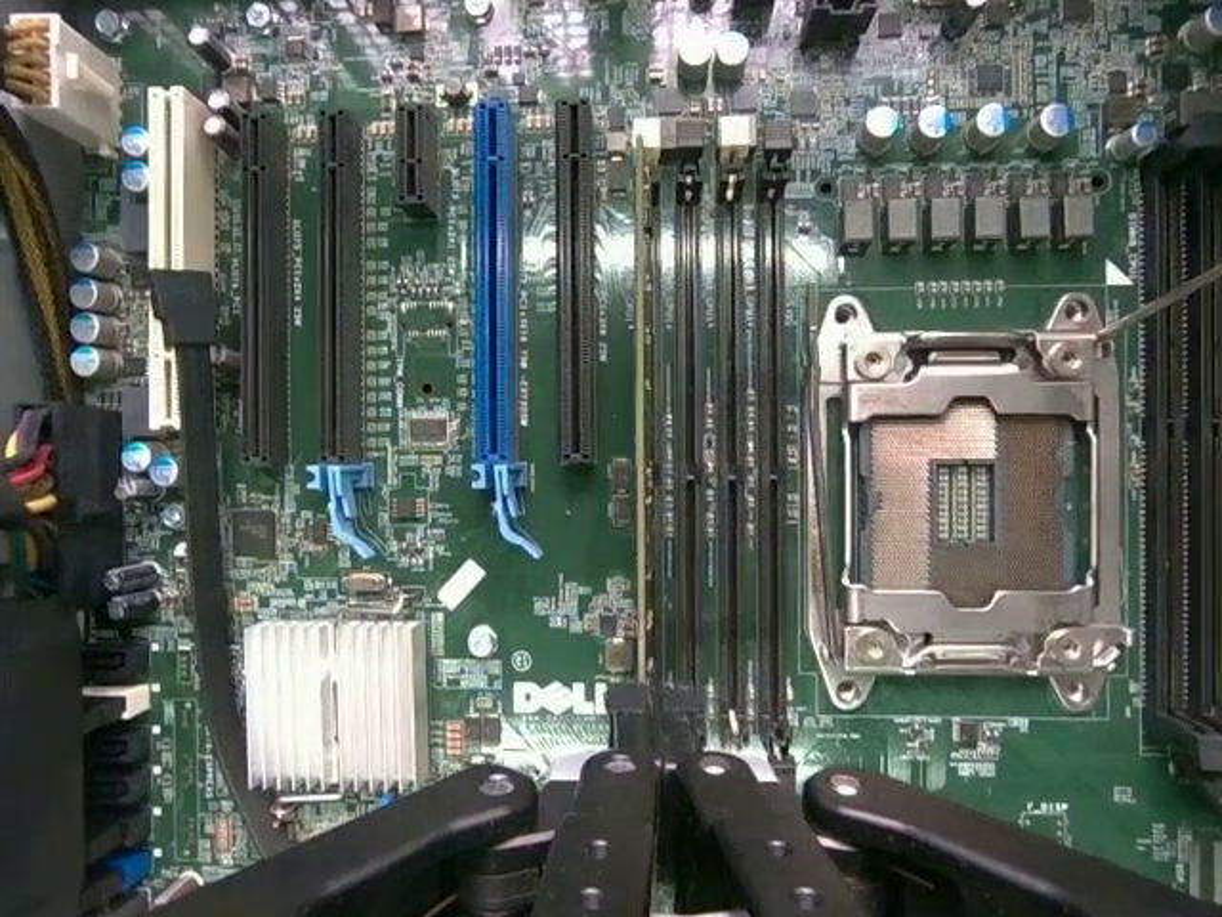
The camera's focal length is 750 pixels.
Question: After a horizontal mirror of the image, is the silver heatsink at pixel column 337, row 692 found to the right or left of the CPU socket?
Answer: right

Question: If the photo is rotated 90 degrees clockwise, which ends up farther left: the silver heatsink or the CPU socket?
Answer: the silver heatsink

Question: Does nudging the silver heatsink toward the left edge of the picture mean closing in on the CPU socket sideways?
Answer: no

